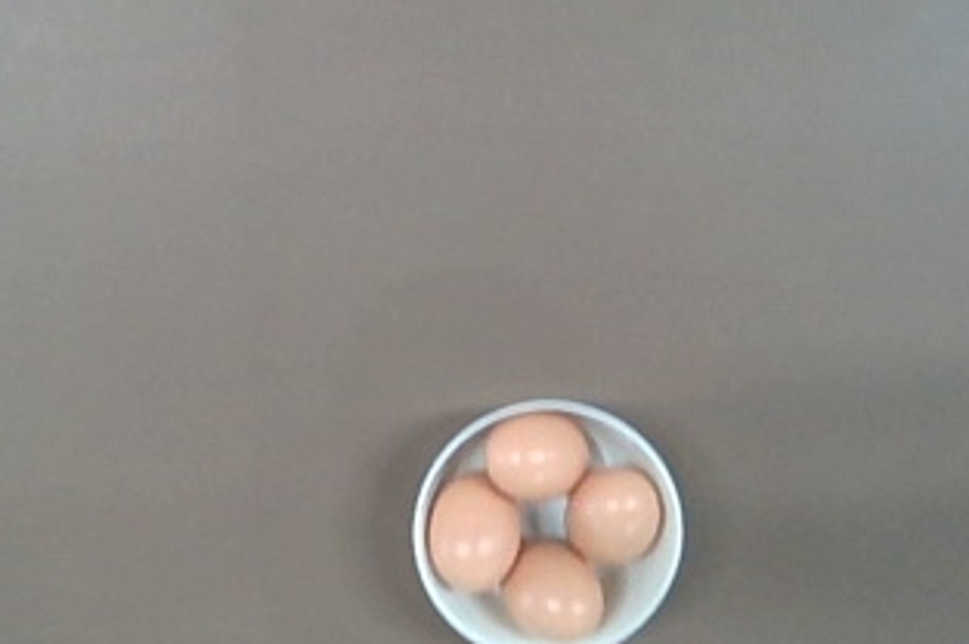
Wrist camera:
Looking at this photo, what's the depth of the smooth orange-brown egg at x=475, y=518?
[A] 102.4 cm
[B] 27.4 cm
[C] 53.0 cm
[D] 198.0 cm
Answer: C
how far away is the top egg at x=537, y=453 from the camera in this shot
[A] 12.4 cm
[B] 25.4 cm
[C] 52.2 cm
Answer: C
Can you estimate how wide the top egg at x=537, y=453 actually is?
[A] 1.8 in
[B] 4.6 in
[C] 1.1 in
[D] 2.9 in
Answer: A
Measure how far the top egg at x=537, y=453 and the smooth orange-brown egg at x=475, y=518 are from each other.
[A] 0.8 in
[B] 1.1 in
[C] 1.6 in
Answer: C
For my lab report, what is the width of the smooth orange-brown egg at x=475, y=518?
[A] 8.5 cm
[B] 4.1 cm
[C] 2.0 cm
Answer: B
